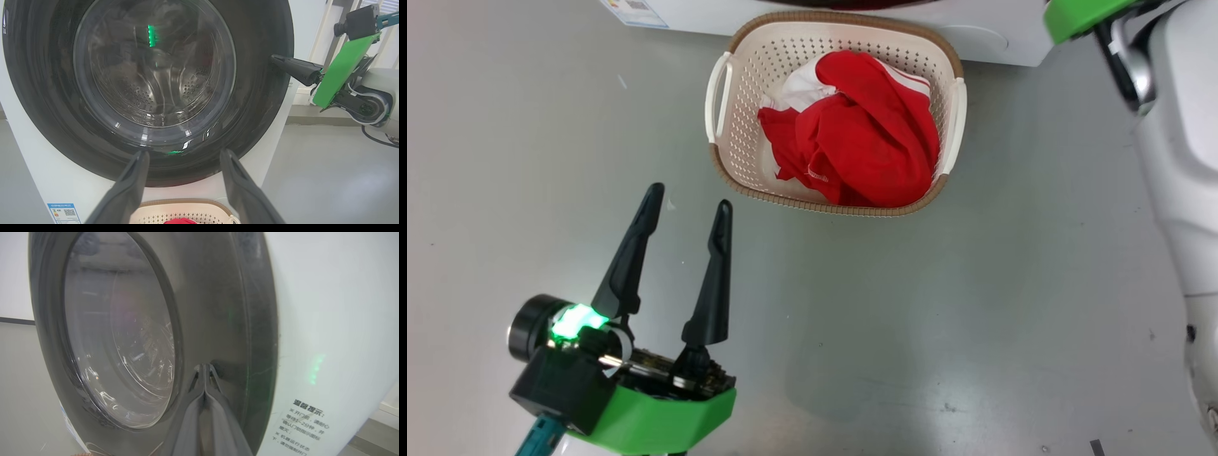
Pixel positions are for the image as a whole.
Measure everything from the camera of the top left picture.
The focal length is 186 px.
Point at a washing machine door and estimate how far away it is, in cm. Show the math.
Location: (260, 88)
Edges: (15, 89), (286, 89)
Size in the image = 286 - 15 = 271 px
Actual size ≈ 48.7 cm
Distance from the camera = focal length × actual size / size in the image = 186 × 48.7 / 271 = 33.4 cm
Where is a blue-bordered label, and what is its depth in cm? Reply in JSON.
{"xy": [64, 214], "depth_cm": 51.2}
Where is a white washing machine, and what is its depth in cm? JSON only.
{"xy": [55, 175], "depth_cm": 44.0}
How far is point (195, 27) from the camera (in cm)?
32.5
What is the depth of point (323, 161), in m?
0.993
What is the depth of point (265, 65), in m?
0.330
